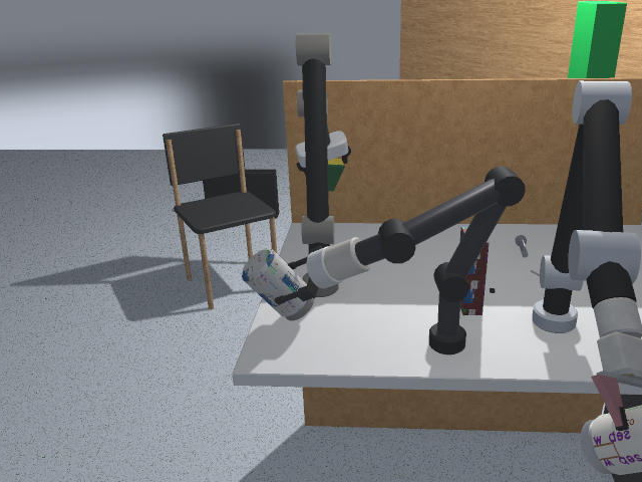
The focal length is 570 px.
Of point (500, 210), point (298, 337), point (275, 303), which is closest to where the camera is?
point (500, 210)

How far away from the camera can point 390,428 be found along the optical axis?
2.140 metres

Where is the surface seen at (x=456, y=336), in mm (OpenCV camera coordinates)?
(267, 188, 1102)

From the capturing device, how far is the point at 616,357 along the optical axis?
0.650m

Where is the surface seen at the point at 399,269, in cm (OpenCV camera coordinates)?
(20.3, 7.3, 144.8)

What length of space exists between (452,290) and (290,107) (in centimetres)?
86.3

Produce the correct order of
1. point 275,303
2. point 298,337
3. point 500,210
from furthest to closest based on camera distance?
point 298,337, point 275,303, point 500,210

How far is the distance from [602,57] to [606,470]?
2401 mm

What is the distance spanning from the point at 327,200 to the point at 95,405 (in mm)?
1602

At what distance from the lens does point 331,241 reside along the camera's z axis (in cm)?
128.8

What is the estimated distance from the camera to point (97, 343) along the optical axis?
2.756 m

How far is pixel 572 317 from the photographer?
114.6 cm

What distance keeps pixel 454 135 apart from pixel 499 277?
0.490 metres

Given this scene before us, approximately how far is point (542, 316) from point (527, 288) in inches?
7.09

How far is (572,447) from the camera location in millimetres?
2001

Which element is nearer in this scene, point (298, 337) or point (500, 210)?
point (500, 210)

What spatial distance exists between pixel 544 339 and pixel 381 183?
766 mm

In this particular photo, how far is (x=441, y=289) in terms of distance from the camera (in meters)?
1.050

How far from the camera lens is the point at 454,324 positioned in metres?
1.095

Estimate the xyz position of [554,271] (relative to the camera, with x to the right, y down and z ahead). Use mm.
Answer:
(468, 61, 1115)

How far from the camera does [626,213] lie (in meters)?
1.700
